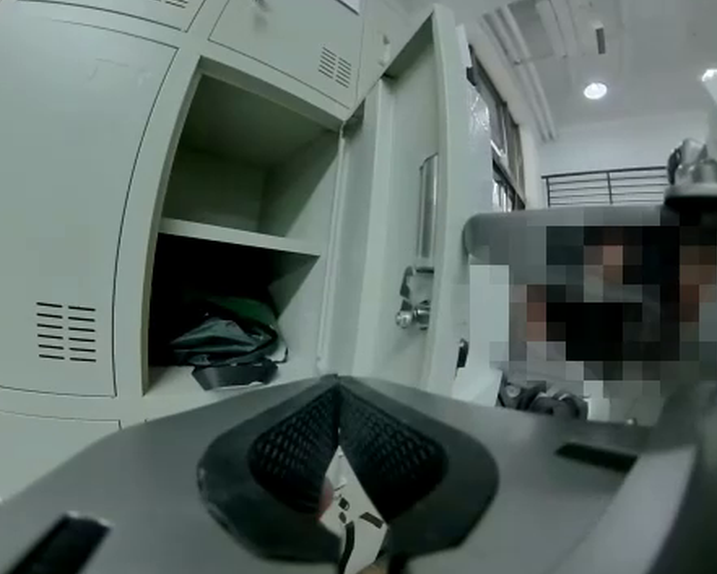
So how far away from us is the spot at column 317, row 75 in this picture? About 308 millimeters from the camera.
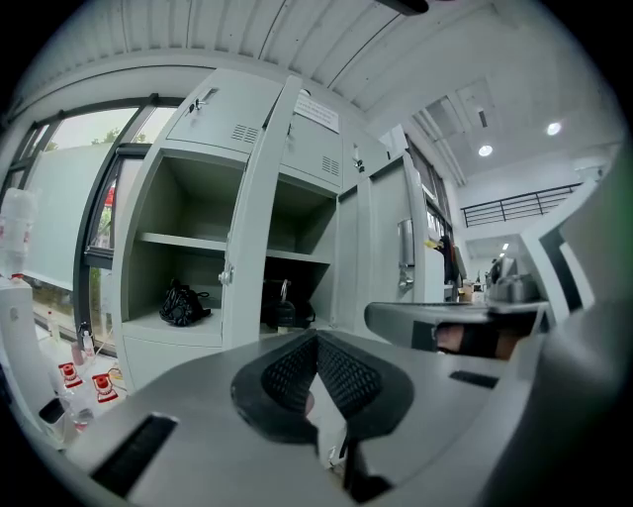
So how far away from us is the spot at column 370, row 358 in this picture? About 65 millimeters from the camera.
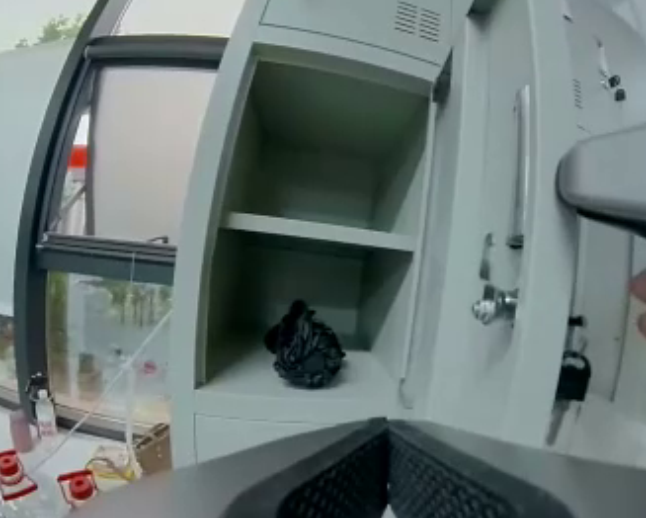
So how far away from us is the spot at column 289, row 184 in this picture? About 710 millimeters from the camera.
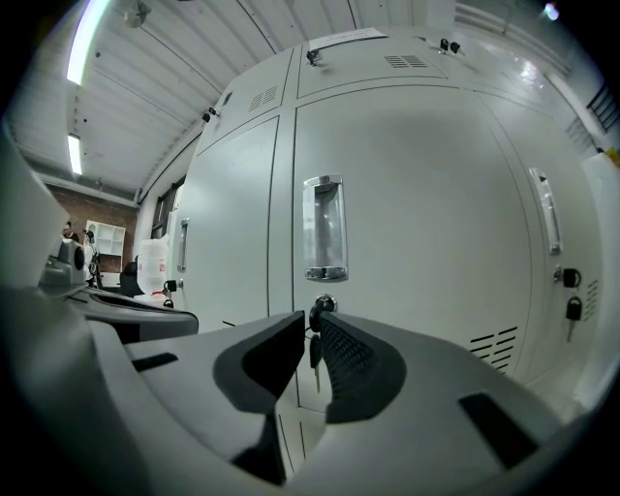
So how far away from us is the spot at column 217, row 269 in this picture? About 191 millimeters from the camera.
